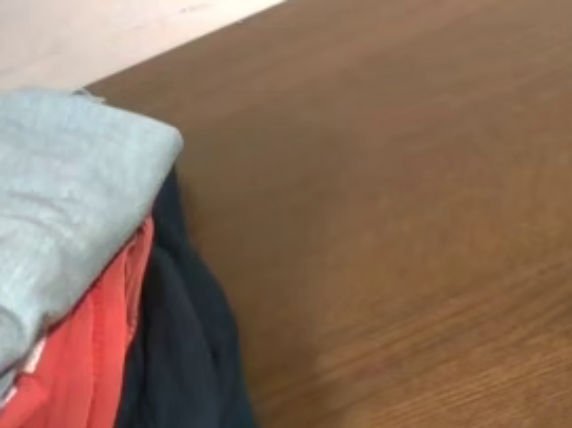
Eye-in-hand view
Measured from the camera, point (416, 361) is 28 centimeters away.
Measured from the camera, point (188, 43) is 61 centimeters away.
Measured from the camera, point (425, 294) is 30 centimeters away.
